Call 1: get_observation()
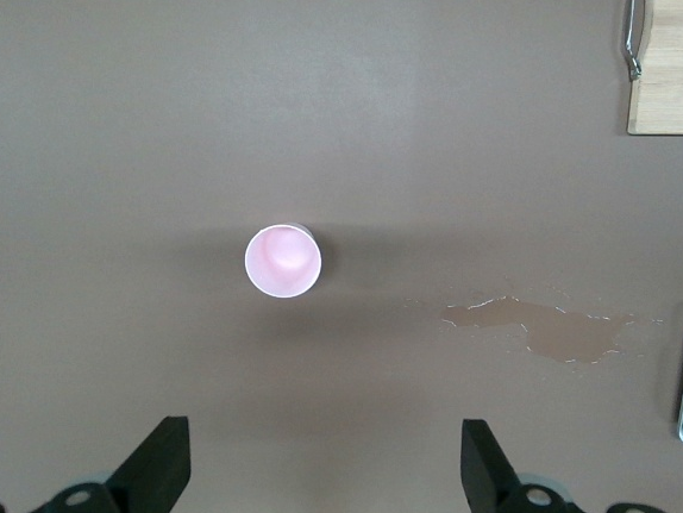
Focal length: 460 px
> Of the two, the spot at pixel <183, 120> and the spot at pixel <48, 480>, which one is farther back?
The spot at pixel <48, 480>.
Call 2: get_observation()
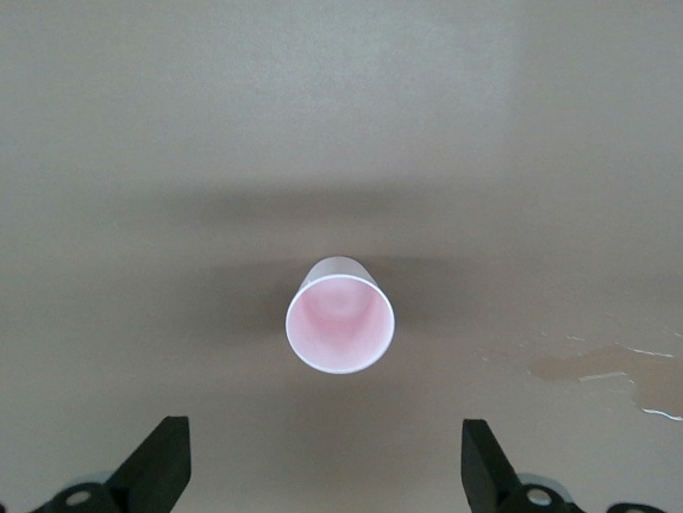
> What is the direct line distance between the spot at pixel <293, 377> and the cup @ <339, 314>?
Roughly 0.078 m.
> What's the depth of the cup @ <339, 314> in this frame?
Roughly 0.403 m.
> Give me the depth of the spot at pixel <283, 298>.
Roughly 0.404 m.
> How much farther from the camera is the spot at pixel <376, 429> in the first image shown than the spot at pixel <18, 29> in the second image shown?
0.268 m.
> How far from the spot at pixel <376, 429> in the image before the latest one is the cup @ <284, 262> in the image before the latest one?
Roughly 0.254 m.
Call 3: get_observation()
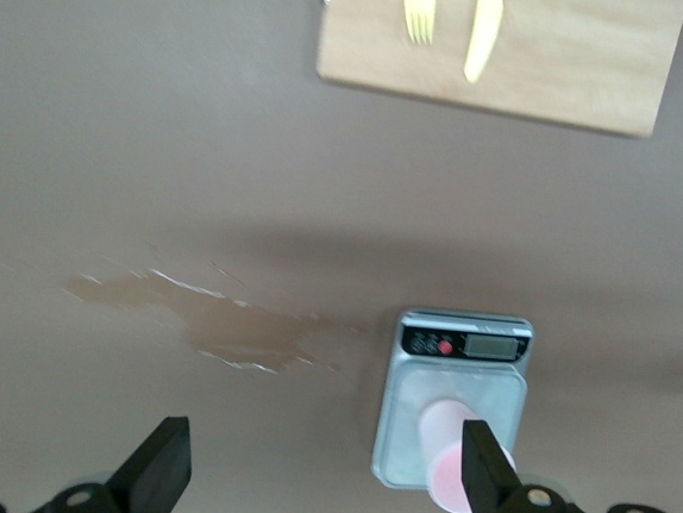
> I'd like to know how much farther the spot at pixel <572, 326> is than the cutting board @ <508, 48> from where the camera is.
Roughly 0.090 m.
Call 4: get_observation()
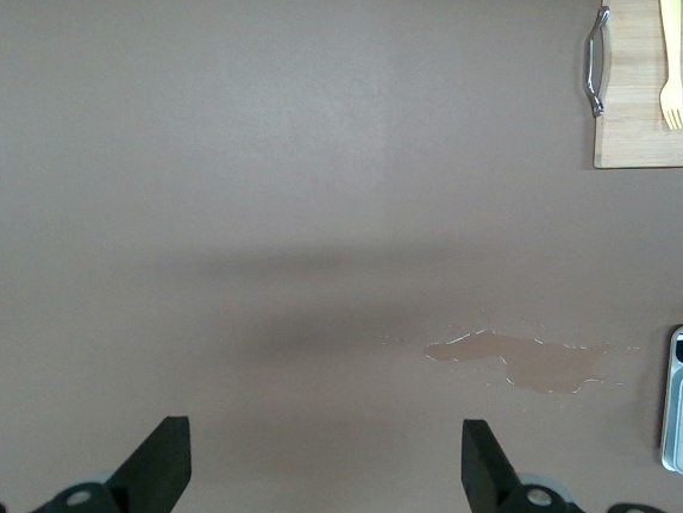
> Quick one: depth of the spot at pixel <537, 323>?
Roughly 0.573 m.
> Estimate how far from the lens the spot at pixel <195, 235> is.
Roughly 0.538 m.
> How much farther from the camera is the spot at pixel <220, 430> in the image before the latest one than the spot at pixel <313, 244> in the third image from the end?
0.099 m.
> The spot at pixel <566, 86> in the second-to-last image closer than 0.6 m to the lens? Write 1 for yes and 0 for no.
1
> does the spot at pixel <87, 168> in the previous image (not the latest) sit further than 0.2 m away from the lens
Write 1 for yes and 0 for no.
1
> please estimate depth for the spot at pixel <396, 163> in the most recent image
Roughly 0.531 m.
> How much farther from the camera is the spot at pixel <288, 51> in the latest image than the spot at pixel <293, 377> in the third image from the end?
0.078 m.
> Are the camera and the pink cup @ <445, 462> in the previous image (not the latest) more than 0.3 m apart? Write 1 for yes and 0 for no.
1
